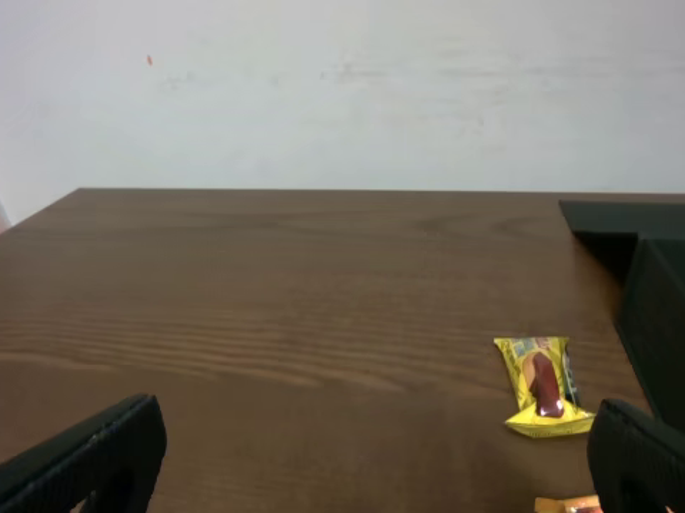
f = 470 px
Which sits further from the lens, pixel column 541, row 280 or pixel column 415, row 422? -> pixel column 541, row 280
From the camera's viewpoint, is pixel column 390, row 483 closer in than pixel column 578, row 211? Answer yes or no. -> yes
From this vantage point, how far off is pixel column 64, row 322 (millimeters)? Roughly is fine. Don't use digits. -> four hundred twenty-two millimetres
What's the camera depth reading for pixel column 186, row 475 (millimeters)? Roughly is fine. Don't use digits. -> two hundred seventy-eight millimetres
what is distance of pixel column 303, row 418 to the camera
Give it in millimeters. Roughly is fine. Don't use digits. -> three hundred seven millimetres
How far does pixel column 541, row 280 sit from pixel column 303, row 418 (millimeters)? Roughly is fine. Don't use digits. -> two hundred fifty-three millimetres
Distance of pixel column 64, row 322 relative to pixel column 186, row 475 (millimeters)? Roughly is fine. Don't use digits. -> two hundred twenty-one millimetres
